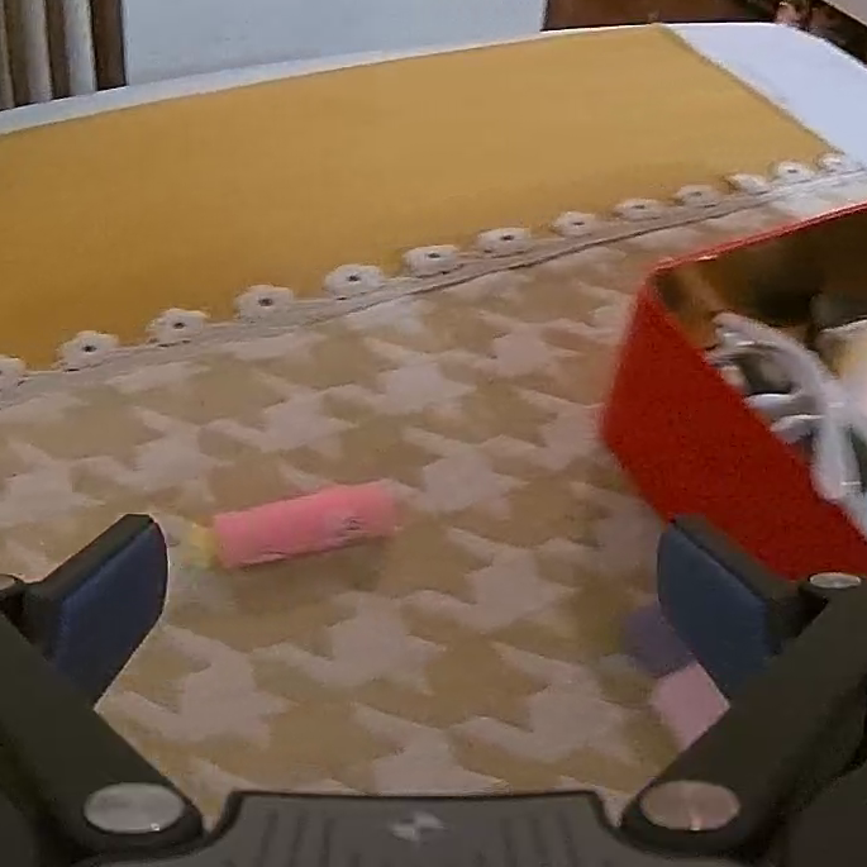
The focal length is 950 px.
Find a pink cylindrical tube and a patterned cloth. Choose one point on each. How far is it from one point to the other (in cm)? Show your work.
Pink cylindrical tube: at (328, 519), depth ≈ 27.3 cm
Patterned cloth: at (455, 656), depth ≈ 25.6 cm
Difference in the image plane ≈ 5.2 cm
Depth difference = 27.3 - 25.6 = 1.7 cm
Straight-line distance = sqrt(difference in the image plane^2 + depth difference^2) = sqrt(5.2^2 + 1.7^2) = 5.5 cm
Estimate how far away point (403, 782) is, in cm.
22.5
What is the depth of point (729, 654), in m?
0.108
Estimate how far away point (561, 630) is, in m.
0.263
